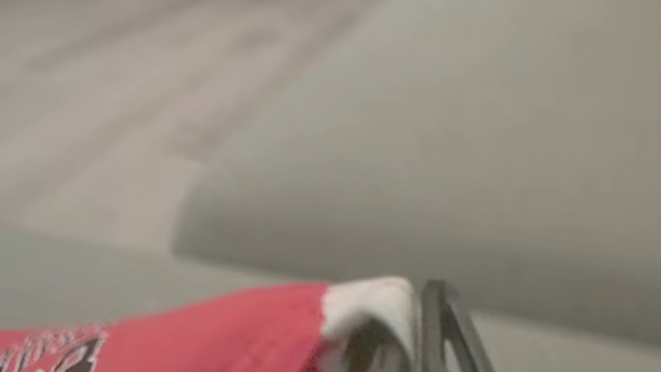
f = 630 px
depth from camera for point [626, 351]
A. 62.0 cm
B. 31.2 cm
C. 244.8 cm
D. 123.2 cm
B. 31.2 cm
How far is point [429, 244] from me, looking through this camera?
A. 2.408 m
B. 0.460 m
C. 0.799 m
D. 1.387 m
B. 0.460 m
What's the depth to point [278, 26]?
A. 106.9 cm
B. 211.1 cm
B. 211.1 cm
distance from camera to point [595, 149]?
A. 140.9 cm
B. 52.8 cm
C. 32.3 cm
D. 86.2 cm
B. 52.8 cm
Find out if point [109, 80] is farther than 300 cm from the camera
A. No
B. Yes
A. No
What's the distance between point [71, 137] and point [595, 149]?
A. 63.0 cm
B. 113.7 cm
B. 113.7 cm
